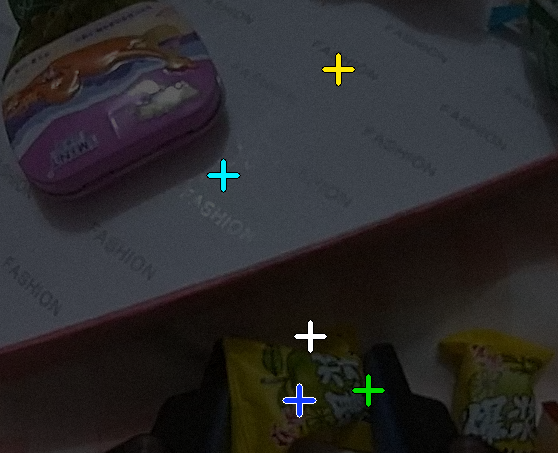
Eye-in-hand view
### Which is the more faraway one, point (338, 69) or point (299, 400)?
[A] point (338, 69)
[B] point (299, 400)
[A] point (338, 69)

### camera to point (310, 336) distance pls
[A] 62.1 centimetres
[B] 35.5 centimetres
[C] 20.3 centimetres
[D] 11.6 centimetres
[D] 11.6 centimetres

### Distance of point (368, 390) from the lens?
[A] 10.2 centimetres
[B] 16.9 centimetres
[A] 10.2 centimetres

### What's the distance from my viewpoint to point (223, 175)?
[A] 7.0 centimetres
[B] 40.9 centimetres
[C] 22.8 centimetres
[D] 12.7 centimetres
[D] 12.7 centimetres

